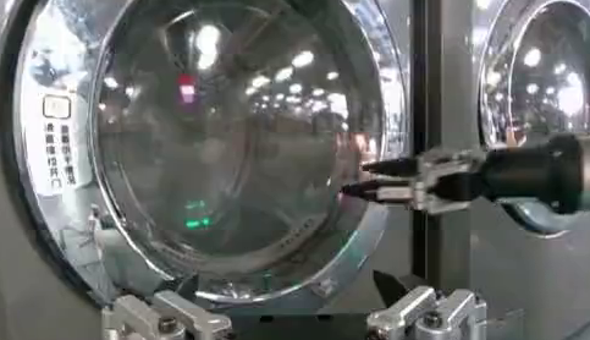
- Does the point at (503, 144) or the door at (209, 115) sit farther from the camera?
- The point at (503, 144)
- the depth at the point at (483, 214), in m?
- Around 0.767 m
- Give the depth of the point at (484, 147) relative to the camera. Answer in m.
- Around 0.752 m
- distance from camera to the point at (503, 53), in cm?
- Around 78.5 cm
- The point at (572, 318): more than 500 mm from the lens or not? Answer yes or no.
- Yes
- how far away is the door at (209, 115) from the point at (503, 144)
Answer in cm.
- Around 57.4 cm
